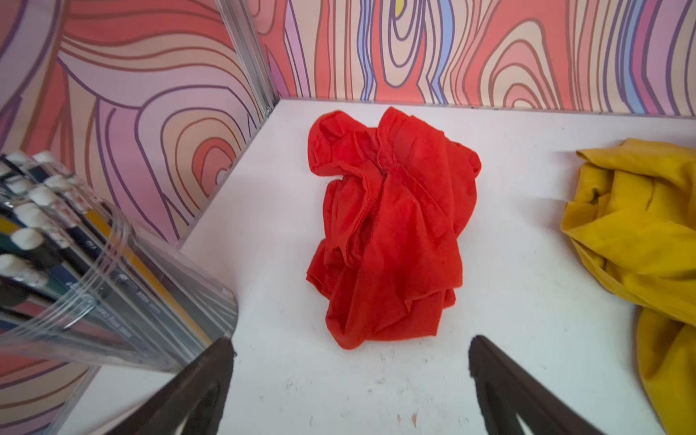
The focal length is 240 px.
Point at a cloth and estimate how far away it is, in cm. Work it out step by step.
Pixel: (385, 268)
Endpoints: (392, 340), (394, 109)
Apparent span = sqrt((394 - 392)^2 + (340 - 109)^2) = 231 px
Real span ≈ 21.3 cm
Depth = focal length * real span / apparent span = 240 * 21.3 / 231 = 22.1 cm
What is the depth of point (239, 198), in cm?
35.0
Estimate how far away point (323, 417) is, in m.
0.202
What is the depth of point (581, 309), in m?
0.223
